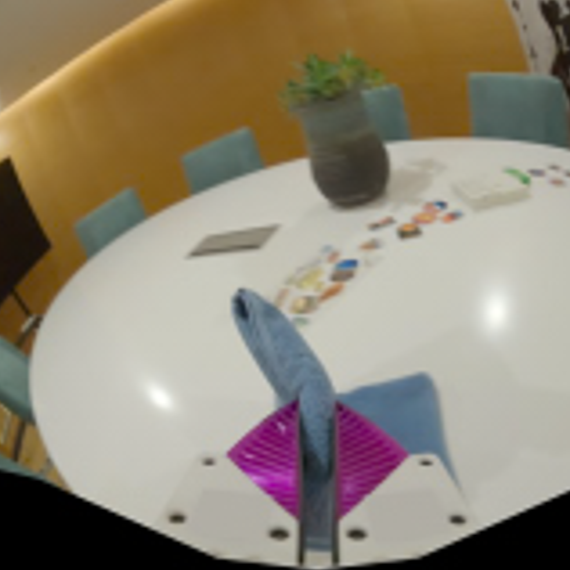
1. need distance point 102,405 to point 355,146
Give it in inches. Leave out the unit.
30.9
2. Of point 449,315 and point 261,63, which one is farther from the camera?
point 261,63
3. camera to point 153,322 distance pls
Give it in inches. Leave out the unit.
27.8
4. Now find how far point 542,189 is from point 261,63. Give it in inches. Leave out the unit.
109.2
